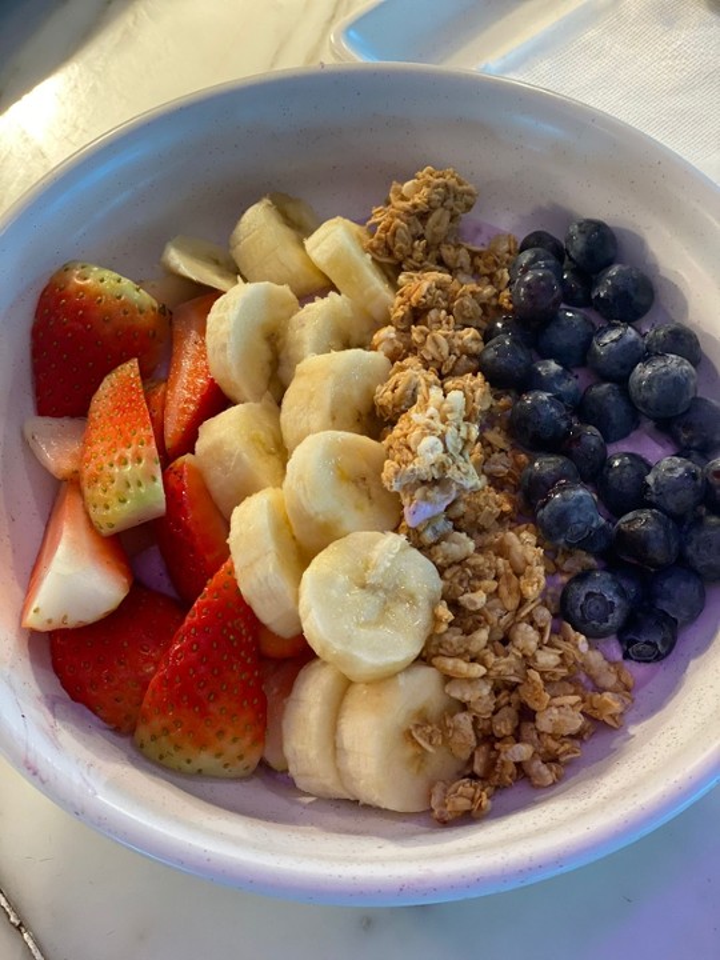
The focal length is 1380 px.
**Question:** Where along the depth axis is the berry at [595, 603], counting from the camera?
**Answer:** About 0.270 m.

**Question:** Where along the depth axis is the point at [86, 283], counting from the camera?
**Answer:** About 0.308 m.

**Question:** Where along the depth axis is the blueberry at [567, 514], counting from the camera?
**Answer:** About 0.272 m.

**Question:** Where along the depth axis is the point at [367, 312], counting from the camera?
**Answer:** About 0.313 m.

